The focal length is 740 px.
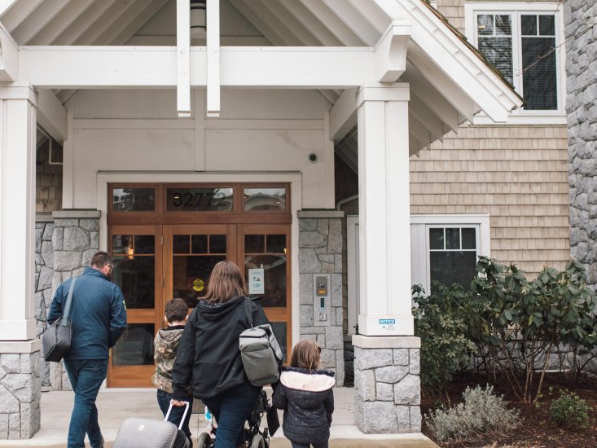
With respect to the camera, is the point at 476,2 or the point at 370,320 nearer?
the point at 370,320

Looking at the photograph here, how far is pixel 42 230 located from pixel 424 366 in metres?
5.00

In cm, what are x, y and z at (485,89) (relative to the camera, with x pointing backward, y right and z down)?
(-658, 162, -117)

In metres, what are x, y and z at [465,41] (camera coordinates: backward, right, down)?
(-6.53, 1.44, -1.57)

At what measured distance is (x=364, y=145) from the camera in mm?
6918

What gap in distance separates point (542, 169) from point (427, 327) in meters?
3.48

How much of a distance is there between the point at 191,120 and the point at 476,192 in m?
4.02

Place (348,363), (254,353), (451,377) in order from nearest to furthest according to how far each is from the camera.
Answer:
1. (254,353)
2. (451,377)
3. (348,363)

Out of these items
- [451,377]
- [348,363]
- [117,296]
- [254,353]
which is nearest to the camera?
[254,353]

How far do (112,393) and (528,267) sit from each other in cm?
578

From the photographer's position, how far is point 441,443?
679 centimetres

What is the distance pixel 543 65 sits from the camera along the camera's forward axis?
34.7 feet

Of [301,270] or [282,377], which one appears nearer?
[282,377]

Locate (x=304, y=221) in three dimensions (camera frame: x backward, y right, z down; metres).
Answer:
(-9.30, 0.07, -0.03)

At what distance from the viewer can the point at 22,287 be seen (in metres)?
6.44

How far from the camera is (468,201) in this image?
10.3 metres

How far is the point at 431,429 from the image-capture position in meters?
7.00

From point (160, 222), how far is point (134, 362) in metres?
1.76

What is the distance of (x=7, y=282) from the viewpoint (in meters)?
6.42

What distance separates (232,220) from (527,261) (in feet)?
13.6

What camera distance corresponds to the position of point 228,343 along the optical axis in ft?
16.1

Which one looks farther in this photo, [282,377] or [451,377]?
[451,377]

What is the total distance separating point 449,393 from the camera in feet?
28.0
